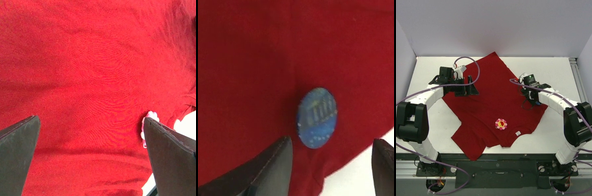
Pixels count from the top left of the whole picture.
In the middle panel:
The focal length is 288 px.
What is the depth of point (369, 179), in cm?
27.6
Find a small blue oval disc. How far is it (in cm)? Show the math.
Position in the image: (317, 117)
Edge pixels: (317, 88), (317, 148)
Apparent size = 148 − 88 = 60 px
Actual size ≈ 4.4 cm
Depth = focal length × actual size / apparent size = 288 × 4.4 / 60 = 21.1 cm
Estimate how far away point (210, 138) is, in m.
0.180
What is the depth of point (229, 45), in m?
0.166
